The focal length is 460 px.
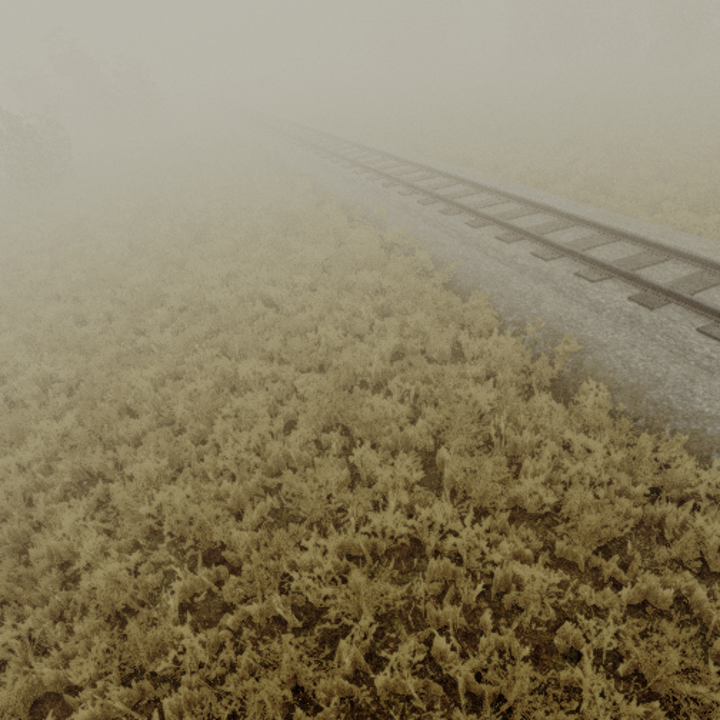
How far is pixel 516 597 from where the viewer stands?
4523 mm

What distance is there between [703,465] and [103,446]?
26.5 feet

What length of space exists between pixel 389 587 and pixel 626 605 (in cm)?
238

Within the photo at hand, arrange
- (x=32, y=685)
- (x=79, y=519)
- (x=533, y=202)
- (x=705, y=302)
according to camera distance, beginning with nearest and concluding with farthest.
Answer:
(x=32, y=685) → (x=79, y=519) → (x=705, y=302) → (x=533, y=202)

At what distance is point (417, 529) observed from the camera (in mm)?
5153

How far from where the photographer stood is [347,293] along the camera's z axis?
382 inches

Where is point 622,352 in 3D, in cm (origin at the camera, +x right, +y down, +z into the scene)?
(402, -12, 716)

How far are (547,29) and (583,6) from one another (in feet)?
14.7

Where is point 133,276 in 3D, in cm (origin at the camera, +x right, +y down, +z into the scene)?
(-594, -219, 1176)

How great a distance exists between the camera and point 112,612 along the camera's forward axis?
481 centimetres

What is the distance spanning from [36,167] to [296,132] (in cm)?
1363

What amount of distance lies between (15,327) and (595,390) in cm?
1193

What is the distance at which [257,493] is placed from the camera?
19.7 feet

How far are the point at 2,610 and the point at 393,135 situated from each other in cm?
2546

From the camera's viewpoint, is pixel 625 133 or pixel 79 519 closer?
pixel 79 519

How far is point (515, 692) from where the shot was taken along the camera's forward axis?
146 inches

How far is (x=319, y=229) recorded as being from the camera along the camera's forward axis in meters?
13.3

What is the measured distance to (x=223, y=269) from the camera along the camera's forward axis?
1109 cm

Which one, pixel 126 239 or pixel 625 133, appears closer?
pixel 126 239

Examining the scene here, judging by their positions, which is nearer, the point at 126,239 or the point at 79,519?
the point at 79,519

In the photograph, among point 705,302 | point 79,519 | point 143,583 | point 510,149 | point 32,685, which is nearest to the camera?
point 32,685

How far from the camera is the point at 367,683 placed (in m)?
4.22

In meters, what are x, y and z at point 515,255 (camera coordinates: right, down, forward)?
(3.38, -2.30, 10.10)
